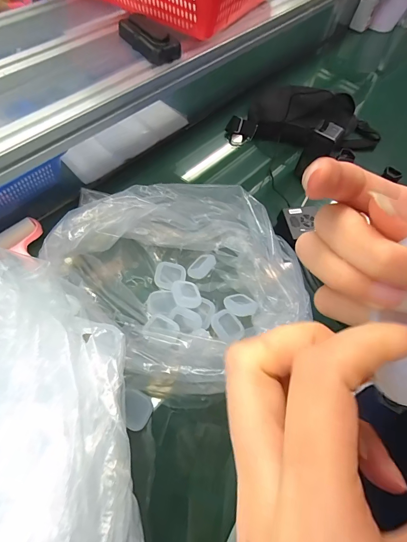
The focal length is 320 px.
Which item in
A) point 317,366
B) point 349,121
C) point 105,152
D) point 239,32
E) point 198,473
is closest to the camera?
point 317,366

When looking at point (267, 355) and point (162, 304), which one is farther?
point (162, 304)

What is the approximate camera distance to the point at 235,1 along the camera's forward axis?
1.398 ft

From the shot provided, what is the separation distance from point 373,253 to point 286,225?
55.7 centimetres

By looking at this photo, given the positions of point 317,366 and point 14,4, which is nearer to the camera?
point 317,366

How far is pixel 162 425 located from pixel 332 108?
0.969 meters

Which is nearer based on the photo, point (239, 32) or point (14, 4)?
point (239, 32)

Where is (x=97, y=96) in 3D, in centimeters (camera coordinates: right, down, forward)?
(-14.5, -23.8, 40.4)

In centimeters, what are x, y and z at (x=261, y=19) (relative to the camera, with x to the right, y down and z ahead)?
(10.4, -45.3, 53.1)

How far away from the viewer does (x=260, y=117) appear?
792 millimetres

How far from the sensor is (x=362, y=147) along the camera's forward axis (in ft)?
2.728

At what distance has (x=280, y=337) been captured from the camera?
0.115 meters

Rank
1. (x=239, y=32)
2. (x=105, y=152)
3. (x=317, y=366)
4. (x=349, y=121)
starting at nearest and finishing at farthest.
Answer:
(x=317, y=366)
(x=239, y=32)
(x=105, y=152)
(x=349, y=121)

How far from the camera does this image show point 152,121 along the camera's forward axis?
30.32 inches

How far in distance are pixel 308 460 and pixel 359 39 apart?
4.916 feet

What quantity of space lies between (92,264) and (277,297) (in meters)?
0.331

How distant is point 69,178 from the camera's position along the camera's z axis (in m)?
0.705

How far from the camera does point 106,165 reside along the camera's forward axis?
743 mm

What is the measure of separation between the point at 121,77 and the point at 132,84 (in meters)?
0.019

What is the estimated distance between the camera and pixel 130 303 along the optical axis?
58.4 centimetres

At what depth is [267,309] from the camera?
507 millimetres

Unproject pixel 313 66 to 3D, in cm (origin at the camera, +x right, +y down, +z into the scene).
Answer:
(44.1, -82.5, 122.7)

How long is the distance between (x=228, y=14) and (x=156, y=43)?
0.125 meters
